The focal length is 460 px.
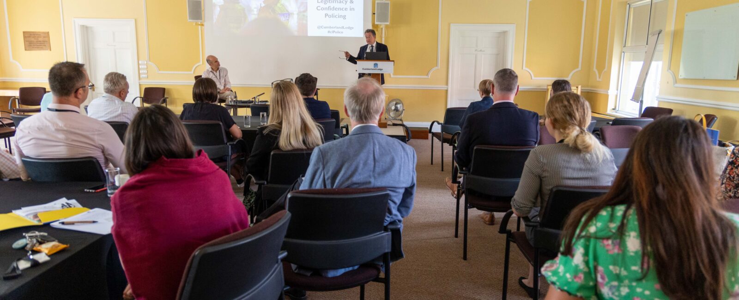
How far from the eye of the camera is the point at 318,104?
4.21m

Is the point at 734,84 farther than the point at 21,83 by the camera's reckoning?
No

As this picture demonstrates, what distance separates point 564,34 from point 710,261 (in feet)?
27.4

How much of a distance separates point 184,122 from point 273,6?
515 cm

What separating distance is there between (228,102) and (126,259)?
5.01 metres

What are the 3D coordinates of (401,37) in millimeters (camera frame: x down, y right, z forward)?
(-2082, 594, 8445)

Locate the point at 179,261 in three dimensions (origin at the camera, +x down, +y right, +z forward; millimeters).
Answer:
(342, -581, 1398)

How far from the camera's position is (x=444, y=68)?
28.1 feet

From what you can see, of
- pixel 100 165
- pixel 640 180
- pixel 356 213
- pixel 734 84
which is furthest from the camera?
pixel 734 84

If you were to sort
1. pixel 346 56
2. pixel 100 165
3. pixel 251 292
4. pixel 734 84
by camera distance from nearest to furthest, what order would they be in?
pixel 251 292
pixel 100 165
pixel 734 84
pixel 346 56

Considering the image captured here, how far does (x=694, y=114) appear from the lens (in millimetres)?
5758

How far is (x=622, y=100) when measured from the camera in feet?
24.8

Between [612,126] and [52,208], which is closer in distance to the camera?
[52,208]

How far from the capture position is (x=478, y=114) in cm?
320

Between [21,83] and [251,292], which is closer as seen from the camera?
[251,292]

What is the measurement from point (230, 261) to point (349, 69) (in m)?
7.60

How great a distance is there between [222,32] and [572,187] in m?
7.72

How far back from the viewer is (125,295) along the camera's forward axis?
1.57 meters

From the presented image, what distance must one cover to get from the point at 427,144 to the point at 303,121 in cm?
493

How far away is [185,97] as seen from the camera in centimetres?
881

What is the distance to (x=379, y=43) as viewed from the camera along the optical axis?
7879 mm

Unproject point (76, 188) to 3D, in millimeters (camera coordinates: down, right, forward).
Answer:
(180, -1381, 2152)

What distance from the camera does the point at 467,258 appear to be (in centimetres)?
315
